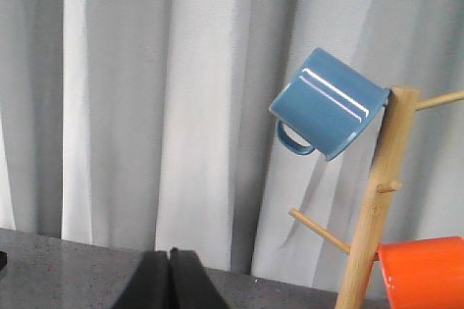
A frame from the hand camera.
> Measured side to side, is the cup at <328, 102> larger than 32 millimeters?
yes
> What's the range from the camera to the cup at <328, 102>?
Somewhere near 372 millimeters.
